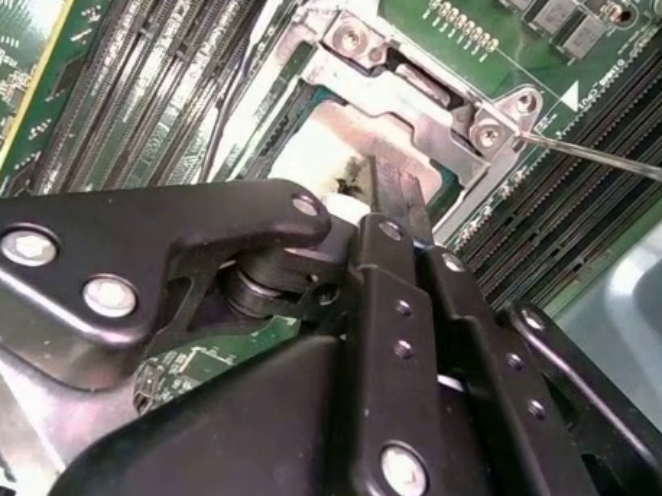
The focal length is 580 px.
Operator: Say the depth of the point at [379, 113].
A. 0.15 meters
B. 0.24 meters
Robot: A
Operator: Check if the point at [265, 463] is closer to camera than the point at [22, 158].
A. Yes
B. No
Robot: A
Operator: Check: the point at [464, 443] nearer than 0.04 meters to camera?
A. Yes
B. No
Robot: B
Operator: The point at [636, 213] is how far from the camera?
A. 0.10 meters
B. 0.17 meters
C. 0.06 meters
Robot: B
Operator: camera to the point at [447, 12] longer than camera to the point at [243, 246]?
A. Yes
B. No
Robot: A
